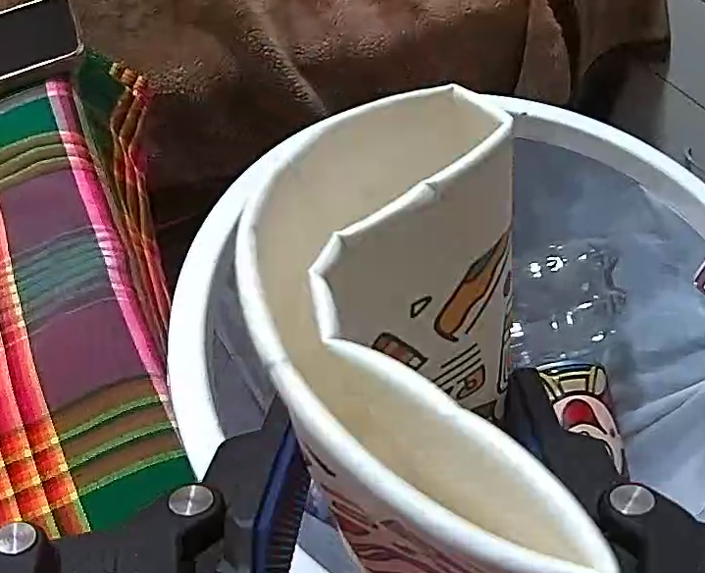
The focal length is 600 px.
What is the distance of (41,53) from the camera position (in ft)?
0.908

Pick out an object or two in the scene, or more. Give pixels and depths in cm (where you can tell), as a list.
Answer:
- white trash bin (217, 248): 20.7 cm
- squashed paper cup (413, 327)

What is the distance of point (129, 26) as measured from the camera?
0.465 m

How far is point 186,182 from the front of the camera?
0.536 m

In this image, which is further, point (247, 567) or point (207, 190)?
point (207, 190)

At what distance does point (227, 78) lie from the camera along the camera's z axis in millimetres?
497

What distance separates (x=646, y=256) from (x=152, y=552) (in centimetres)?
26.3

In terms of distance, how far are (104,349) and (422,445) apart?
0.484 feet

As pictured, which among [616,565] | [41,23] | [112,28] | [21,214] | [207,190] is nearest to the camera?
[616,565]

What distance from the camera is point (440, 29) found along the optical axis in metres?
0.576

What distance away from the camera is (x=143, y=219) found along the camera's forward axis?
0.335m

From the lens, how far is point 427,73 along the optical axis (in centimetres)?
59.8

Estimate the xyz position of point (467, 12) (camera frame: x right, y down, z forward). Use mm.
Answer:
(118, -289, 583)

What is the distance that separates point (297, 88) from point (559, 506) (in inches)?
20.05

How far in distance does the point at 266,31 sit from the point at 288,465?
488 mm

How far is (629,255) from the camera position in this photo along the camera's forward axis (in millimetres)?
274

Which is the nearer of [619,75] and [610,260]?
[610,260]

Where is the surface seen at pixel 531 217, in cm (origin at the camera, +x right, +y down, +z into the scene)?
(9.0, -3.4, 29.4)
